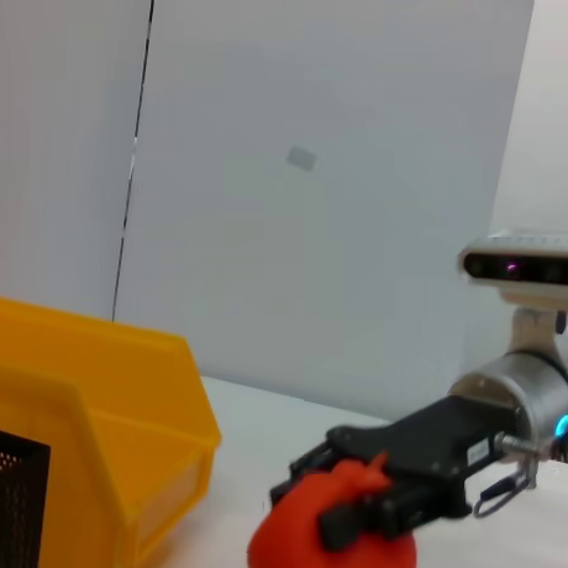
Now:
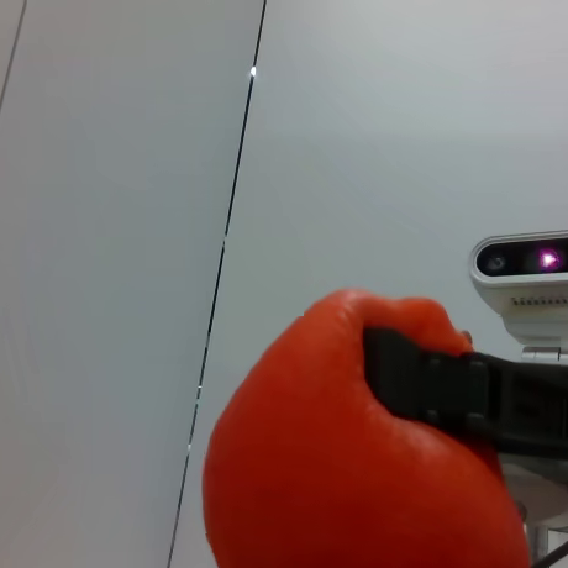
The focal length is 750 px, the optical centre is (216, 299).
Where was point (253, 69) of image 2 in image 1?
out of view
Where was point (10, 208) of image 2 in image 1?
out of view
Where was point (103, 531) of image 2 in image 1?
[58, 198]
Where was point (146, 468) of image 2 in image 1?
[95, 141]
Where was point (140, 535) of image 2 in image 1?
[94, 203]
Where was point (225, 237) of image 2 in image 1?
out of view
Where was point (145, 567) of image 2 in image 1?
[100, 232]
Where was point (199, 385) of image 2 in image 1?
[144, 58]
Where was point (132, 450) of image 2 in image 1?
[80, 121]
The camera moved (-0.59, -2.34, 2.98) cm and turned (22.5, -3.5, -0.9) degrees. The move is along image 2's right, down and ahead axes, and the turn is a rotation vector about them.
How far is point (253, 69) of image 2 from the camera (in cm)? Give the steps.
In image 1: out of view, so can't triangulate
Estimated depth ≈ 92.8 cm
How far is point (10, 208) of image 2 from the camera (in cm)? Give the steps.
In image 1: out of view, so can't triangulate
Estimated depth ≈ 55.3 cm
